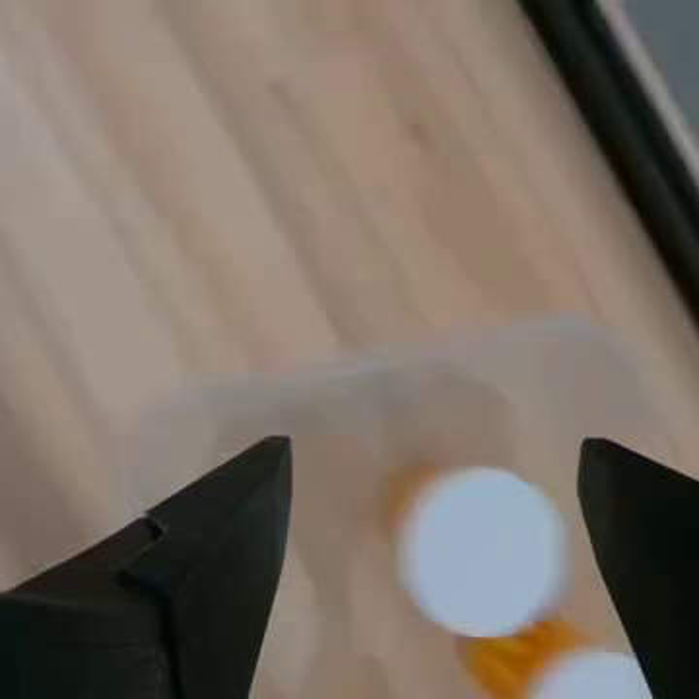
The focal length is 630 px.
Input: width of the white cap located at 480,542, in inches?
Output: 1.8 inches
